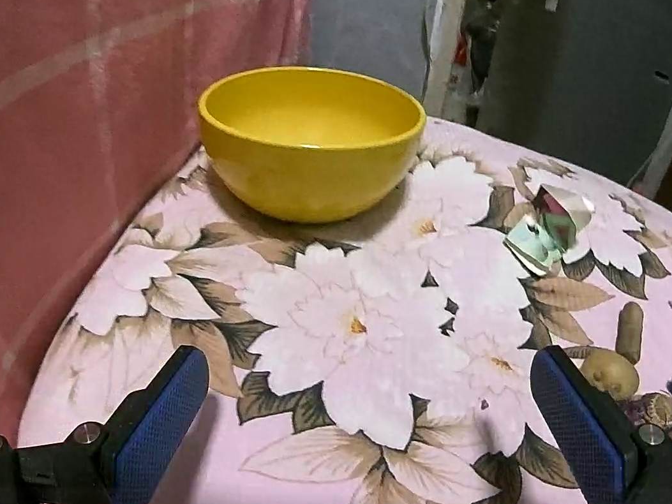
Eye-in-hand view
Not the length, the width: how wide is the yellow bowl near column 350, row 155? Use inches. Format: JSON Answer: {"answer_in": 4.6}
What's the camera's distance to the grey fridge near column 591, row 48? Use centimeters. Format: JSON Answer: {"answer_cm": 85.1}
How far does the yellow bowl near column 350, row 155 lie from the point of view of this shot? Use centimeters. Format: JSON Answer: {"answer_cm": 18.4}
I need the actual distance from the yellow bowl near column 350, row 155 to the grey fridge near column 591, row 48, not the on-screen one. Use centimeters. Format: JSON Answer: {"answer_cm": 103.4}
